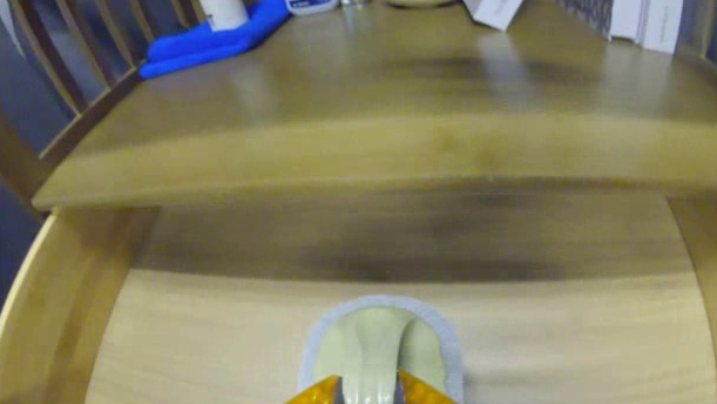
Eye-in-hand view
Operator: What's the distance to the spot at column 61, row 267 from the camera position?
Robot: 8.8 in.
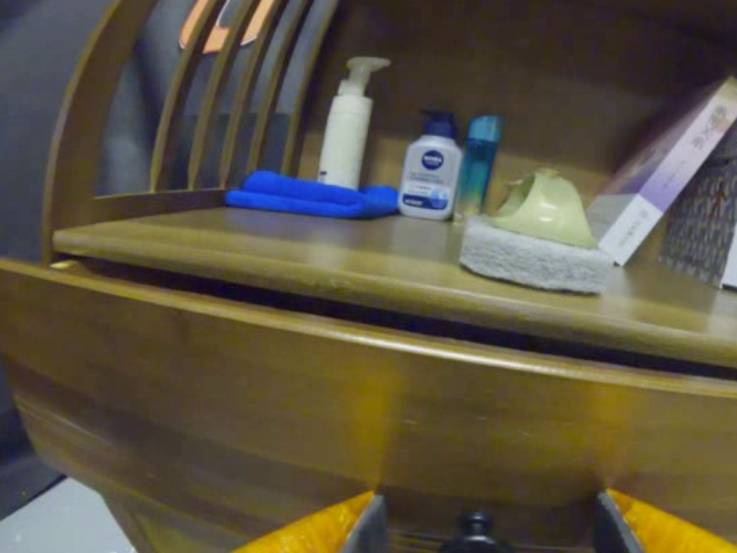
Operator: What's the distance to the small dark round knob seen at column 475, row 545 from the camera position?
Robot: 4.6 in.
